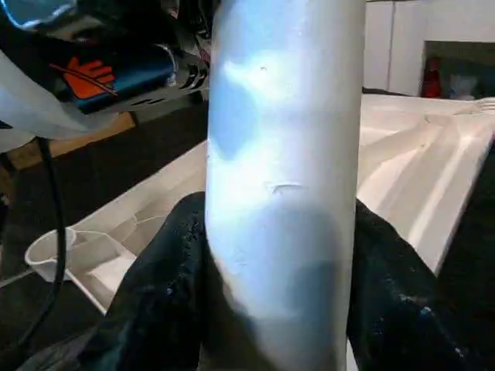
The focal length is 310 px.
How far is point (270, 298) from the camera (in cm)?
7.5
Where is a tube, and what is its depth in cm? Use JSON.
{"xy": [286, 84], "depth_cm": 7.1}
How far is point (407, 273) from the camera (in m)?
0.068
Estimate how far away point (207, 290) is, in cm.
8.1
